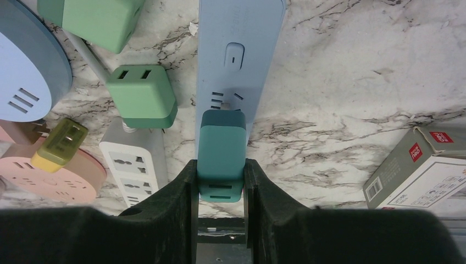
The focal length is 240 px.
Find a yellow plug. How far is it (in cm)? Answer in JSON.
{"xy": [55, 152], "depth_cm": 21.6}
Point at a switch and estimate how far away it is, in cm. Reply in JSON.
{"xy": [235, 49], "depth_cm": 13.6}
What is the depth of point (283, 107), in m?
0.204
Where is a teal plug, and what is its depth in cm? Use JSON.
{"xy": [222, 137], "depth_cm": 13.4}
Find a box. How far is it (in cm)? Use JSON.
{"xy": [418, 177], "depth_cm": 20.4}
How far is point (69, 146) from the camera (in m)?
0.226
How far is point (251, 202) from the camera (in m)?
0.081
